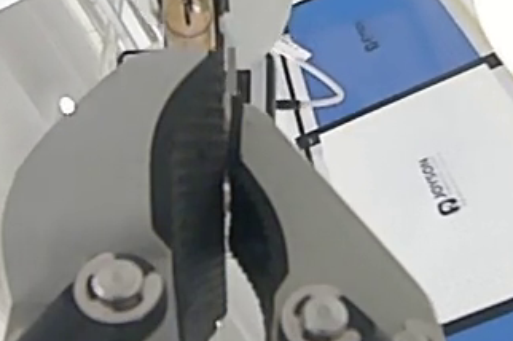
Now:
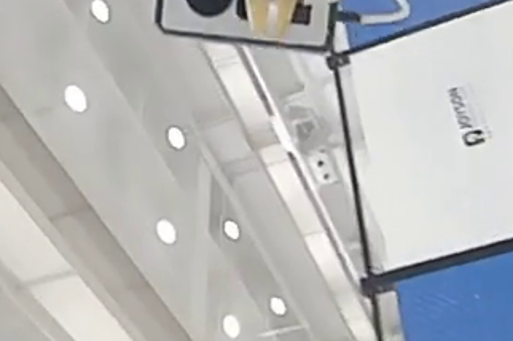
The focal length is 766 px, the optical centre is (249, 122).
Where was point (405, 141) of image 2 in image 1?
[379, 215]
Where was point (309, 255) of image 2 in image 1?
hidden
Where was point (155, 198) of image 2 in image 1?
hidden
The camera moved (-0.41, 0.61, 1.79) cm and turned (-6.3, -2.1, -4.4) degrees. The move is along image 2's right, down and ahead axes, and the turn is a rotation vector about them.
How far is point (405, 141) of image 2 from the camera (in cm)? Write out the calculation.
Same point in image 1: (379, 215)
Lens distortion: small
Without the rotation = (379, 215) rotated by (6.3, 2.1, 4.4) degrees = (403, 141)
Parallax in x = 403 - 405 = -2 px, too small to triangulate
Depth ≈ 322.3 cm
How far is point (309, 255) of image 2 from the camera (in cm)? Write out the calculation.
Same point in image 1: hidden, so can't triangulate
Depth ≈ 572.9 cm
